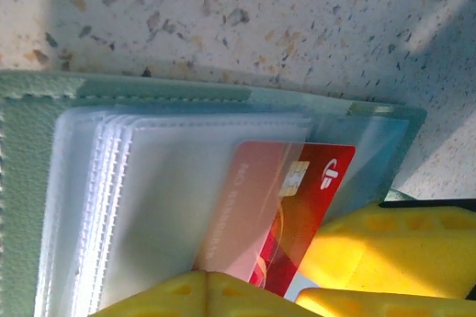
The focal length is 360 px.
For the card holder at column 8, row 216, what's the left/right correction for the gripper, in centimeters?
3.3 left

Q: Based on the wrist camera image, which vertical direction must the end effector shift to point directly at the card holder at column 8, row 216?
up

